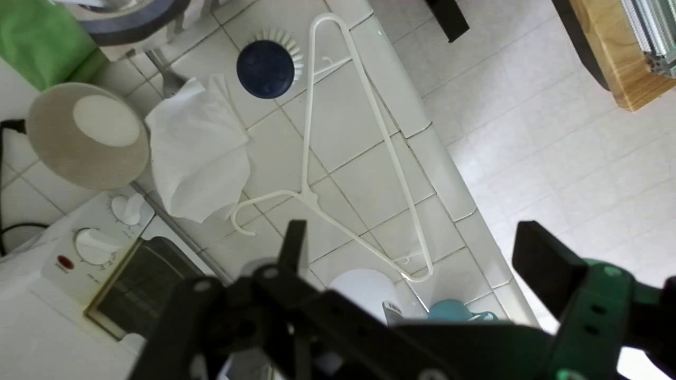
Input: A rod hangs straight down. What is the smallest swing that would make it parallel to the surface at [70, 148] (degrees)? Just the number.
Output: 39
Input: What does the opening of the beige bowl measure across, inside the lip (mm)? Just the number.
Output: 108
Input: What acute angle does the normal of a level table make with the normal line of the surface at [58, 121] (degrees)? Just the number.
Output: 61
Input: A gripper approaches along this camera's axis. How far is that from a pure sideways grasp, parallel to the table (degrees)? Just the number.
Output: 63
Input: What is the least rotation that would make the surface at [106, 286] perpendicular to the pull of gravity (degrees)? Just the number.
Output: 88
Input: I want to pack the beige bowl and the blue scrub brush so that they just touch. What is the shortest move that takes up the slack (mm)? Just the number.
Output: 135
